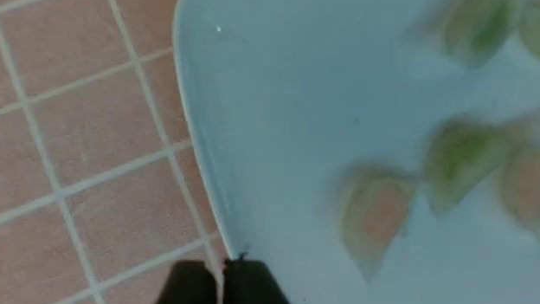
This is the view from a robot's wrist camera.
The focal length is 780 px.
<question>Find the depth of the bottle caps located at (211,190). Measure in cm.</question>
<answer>This photo doesn't show any bottle caps.</answer>
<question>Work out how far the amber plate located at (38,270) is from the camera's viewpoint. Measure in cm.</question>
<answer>I don't see the amber plate anywhere in the frame.</answer>
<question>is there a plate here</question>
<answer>yep</answer>
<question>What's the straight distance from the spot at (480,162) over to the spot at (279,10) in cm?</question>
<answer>10.3 cm</answer>
